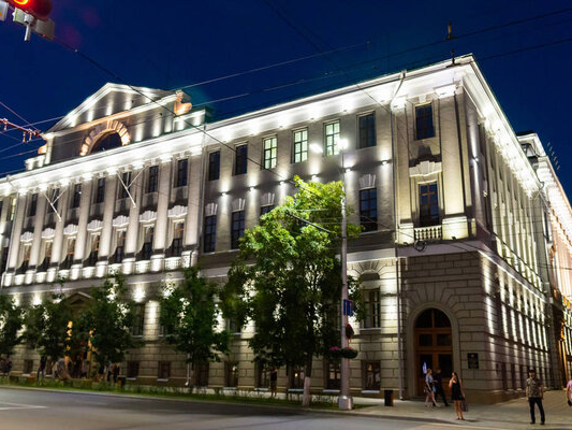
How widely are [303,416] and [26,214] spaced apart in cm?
3951

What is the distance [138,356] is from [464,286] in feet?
75.3

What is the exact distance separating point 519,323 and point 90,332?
27.0 m

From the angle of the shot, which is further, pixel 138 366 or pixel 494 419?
pixel 138 366

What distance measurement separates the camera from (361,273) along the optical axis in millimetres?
30059

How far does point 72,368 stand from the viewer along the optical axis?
41613mm

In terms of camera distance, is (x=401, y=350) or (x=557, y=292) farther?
(x=557, y=292)

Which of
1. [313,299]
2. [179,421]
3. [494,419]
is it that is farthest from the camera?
[313,299]

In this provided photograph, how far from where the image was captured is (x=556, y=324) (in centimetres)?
4770

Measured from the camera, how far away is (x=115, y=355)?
1340 inches

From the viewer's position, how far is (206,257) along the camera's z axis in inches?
1473

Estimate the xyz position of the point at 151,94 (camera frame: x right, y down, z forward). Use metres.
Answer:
(-10.64, -9.58, 43.75)

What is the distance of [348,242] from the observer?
3072 cm

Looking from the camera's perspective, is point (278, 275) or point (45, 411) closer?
point (45, 411)

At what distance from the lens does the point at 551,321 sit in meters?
45.7

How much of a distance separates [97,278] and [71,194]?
29.8 ft

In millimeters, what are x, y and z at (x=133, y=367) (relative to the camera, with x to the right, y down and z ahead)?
(-10661, 10626, 38596)

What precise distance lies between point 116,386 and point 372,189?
18.8m

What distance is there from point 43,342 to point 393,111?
1052 inches

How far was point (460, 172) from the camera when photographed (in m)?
28.9

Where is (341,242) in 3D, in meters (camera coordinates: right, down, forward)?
(2.67, 1.31, 26.31)

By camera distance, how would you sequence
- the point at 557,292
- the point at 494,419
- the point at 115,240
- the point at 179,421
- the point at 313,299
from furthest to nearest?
the point at 557,292, the point at 115,240, the point at 313,299, the point at 494,419, the point at 179,421

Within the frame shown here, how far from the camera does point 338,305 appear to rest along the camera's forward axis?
28633mm
